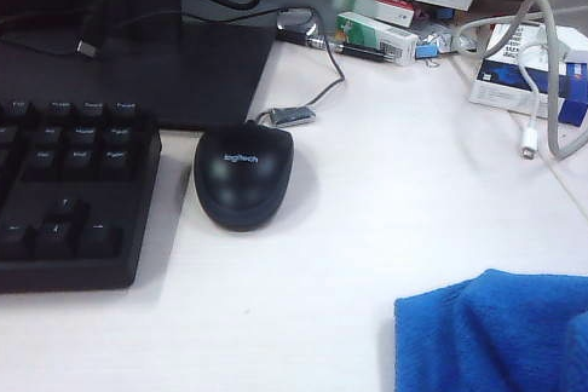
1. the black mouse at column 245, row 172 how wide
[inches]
It's about 2.3in across.
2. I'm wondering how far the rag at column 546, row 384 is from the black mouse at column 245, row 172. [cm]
approx 19.3cm
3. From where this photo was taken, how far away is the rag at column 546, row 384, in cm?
Around 22.2cm.
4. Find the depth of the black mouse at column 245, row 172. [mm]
Somewhere near 323mm.
